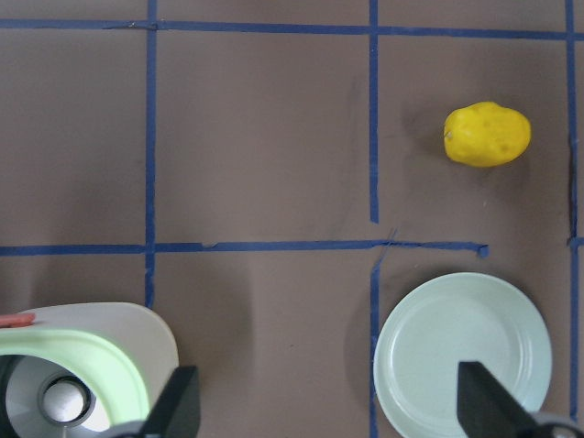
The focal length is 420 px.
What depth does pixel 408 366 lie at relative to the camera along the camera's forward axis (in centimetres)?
47.0

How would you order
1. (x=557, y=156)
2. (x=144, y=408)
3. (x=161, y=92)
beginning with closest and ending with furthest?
(x=144, y=408)
(x=161, y=92)
(x=557, y=156)

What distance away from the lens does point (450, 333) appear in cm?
47.5

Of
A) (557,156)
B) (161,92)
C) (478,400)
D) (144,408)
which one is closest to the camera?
(478,400)

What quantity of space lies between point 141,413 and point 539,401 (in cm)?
42.8

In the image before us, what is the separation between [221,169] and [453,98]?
27.7 cm

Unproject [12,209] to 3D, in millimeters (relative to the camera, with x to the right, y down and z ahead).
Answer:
(-296, -10, 450)

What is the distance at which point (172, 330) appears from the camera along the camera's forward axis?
46.2cm

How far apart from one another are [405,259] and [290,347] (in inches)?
6.41

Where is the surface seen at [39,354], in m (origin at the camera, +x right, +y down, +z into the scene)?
(-0.168, 0.090, 0.283)

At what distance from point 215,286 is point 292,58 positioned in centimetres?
26.7

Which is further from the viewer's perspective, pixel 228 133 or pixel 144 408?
pixel 228 133

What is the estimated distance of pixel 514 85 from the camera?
48.9 centimetres

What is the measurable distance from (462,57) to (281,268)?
0.32m

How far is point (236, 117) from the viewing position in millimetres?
467

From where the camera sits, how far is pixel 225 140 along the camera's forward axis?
466mm

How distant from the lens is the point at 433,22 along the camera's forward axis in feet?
1.58

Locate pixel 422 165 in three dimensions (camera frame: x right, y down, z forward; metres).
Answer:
(0.148, -0.061, 0.481)

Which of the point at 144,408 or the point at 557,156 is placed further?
the point at 557,156

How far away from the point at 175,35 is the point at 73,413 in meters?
0.39

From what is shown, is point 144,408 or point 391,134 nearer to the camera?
point 144,408

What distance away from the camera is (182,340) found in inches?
18.23

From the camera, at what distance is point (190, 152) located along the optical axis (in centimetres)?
46.3
